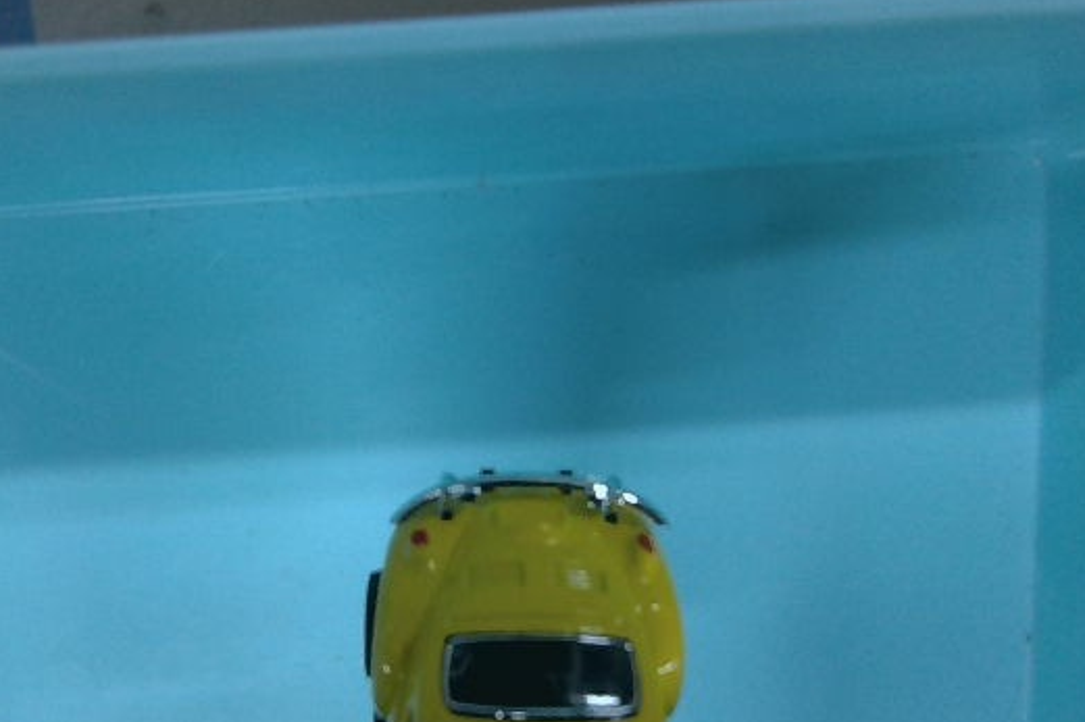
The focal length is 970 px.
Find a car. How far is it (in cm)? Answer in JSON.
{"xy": [523, 631], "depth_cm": 13.6}
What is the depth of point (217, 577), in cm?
22.7
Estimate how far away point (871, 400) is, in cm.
22.2
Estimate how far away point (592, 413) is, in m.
0.222
